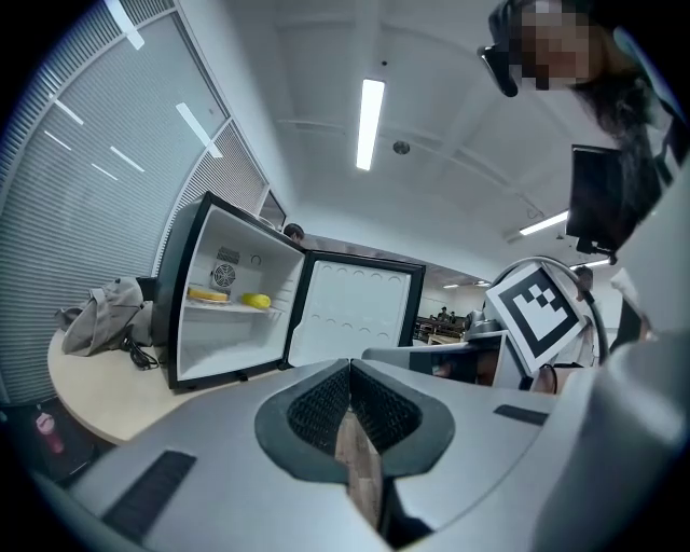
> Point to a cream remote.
no cream remote in view
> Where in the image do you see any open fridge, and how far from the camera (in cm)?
(221, 347), 45.9 cm
